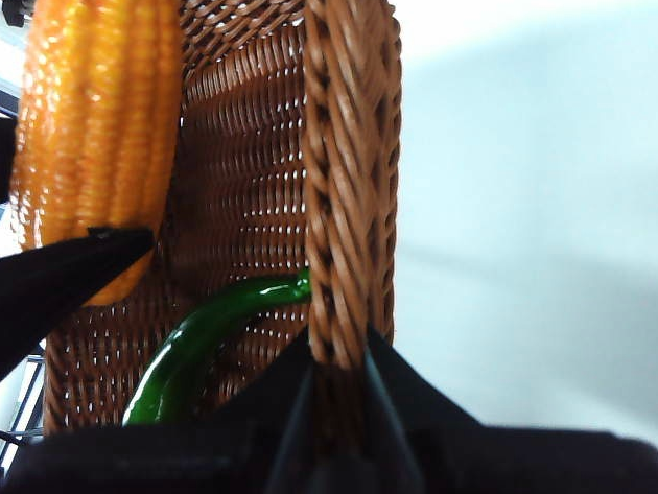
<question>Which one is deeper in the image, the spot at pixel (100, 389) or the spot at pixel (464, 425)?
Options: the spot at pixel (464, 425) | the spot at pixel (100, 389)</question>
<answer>the spot at pixel (100, 389)</answer>
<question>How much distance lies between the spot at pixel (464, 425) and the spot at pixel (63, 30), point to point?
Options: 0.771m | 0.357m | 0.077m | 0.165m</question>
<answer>0.165m</answer>
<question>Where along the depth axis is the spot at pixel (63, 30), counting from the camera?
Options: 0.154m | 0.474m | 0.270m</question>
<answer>0.154m</answer>
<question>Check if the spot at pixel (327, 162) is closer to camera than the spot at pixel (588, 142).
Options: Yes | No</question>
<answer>Yes</answer>
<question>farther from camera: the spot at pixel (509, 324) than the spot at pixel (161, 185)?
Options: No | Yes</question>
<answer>Yes</answer>
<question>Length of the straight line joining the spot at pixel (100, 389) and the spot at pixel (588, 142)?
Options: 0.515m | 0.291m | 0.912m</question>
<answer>0.291m</answer>
